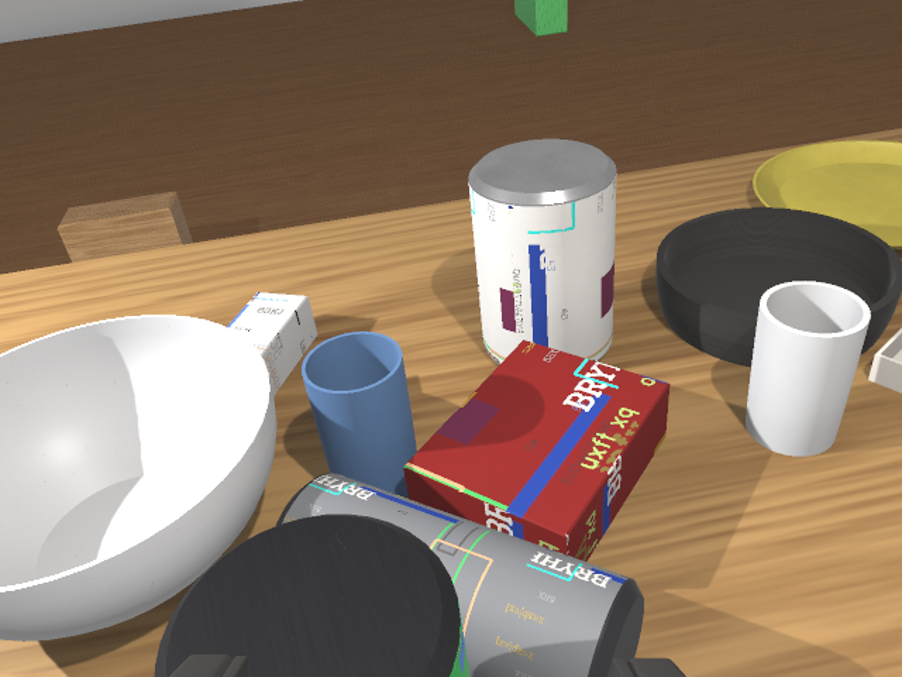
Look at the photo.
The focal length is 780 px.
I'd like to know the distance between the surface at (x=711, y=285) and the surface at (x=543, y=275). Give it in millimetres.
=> 149 mm.
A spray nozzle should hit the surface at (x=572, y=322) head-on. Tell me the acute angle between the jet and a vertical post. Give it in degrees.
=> 90 deg.
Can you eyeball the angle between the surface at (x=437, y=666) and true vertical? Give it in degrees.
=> 46 deg.
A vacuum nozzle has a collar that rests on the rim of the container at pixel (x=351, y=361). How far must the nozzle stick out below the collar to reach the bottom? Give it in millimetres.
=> 70 mm.
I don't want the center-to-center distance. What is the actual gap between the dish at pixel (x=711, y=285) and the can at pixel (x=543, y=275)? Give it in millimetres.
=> 30 mm.
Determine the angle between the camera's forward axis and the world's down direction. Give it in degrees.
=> 55 deg.
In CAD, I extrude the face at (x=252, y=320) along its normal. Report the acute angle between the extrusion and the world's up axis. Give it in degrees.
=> 0 deg.
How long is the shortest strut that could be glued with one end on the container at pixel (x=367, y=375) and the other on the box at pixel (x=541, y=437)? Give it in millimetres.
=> 9 mm.
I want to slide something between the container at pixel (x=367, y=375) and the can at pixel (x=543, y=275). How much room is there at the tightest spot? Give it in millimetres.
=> 78 mm.
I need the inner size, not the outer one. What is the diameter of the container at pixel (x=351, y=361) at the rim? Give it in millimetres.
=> 40 mm.
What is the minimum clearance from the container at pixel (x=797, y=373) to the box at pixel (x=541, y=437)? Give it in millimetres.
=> 39 mm.
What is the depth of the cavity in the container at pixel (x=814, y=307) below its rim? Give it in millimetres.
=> 64 mm.
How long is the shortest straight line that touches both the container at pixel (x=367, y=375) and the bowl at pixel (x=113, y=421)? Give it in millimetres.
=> 14 mm.
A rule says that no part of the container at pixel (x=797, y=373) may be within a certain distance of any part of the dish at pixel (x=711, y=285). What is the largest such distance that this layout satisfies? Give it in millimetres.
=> 18 mm.
